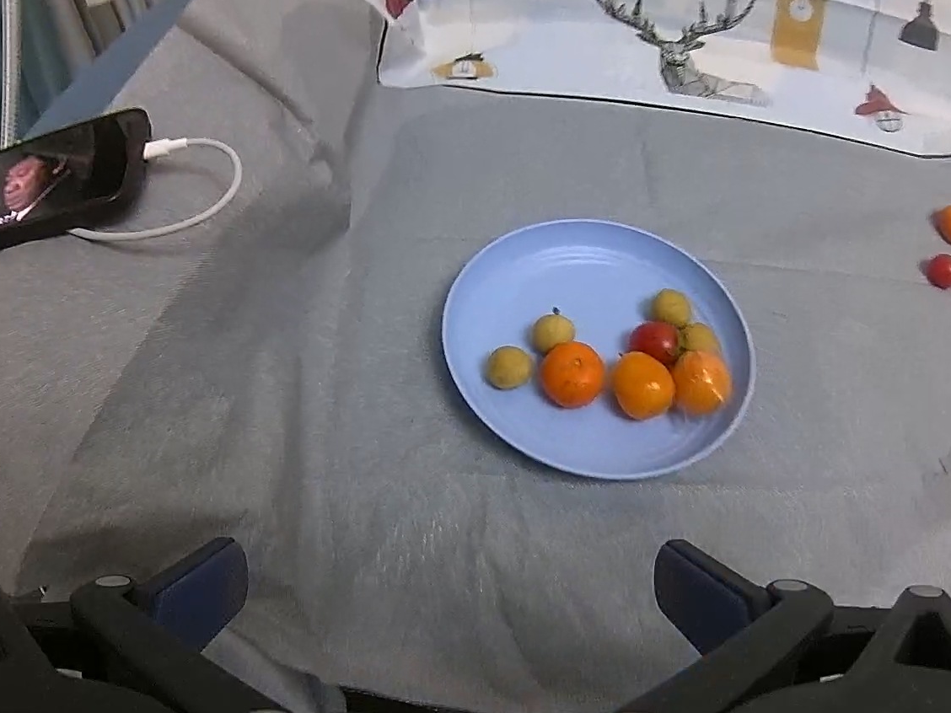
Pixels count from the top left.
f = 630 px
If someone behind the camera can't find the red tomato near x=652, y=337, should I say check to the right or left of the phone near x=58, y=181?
right
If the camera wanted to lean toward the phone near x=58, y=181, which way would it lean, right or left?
left
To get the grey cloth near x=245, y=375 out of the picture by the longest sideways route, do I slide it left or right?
right
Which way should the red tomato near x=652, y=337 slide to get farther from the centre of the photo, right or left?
right
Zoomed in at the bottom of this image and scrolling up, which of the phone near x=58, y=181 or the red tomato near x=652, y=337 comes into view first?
the red tomato
